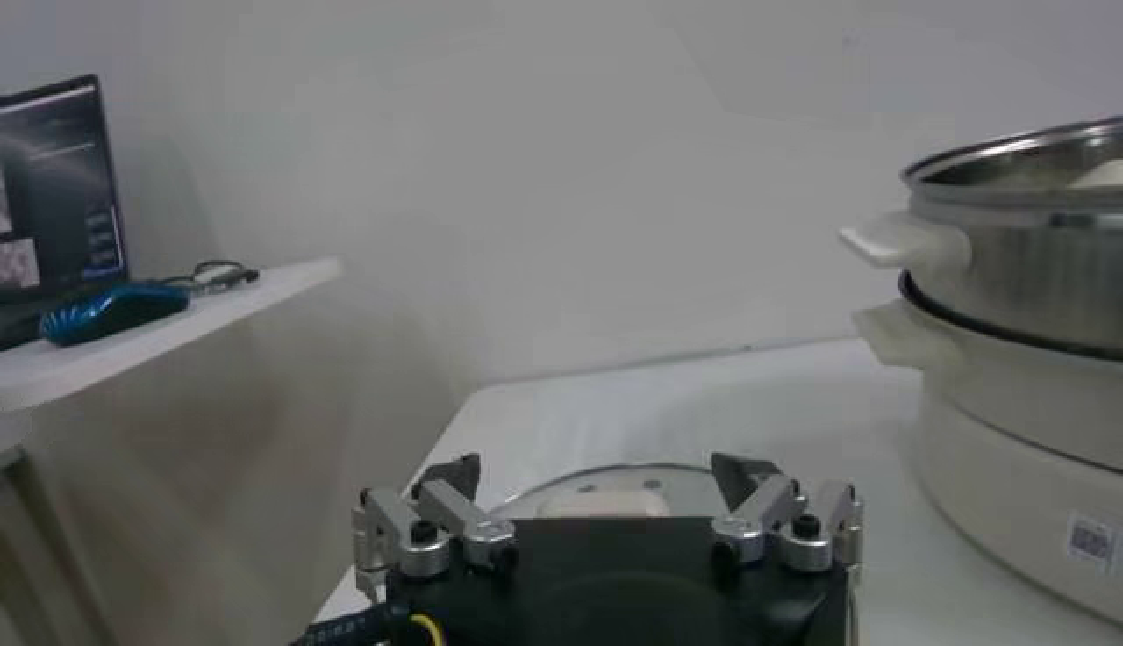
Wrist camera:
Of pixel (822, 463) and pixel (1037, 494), pixel (1037, 494) is higher.
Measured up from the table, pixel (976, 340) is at 14.2 cm.
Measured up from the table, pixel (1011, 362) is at 13.5 cm.
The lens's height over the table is 27.6 cm.
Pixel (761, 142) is 23.8 cm above the table.
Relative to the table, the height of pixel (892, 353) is 12.9 cm.
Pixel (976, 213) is 20.7 cm above the table.
